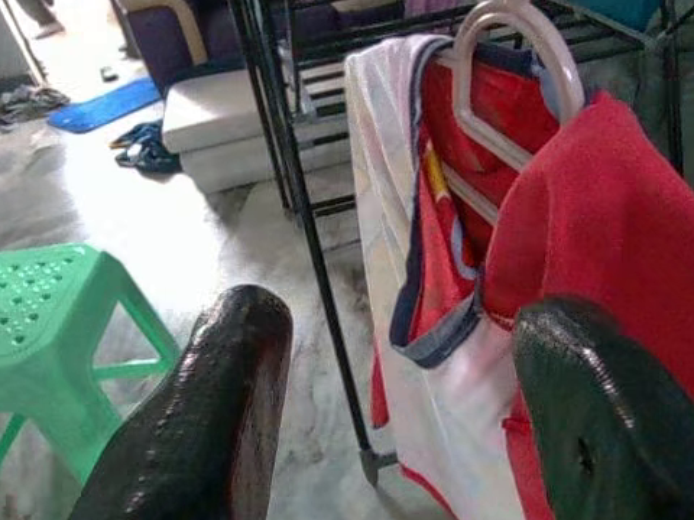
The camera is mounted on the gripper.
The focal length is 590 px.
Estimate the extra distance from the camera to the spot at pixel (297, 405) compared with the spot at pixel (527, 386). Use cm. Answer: roughly 94.7 cm
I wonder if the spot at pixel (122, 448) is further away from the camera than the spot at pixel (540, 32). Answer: no
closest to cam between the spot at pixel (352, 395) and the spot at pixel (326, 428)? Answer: the spot at pixel (352, 395)
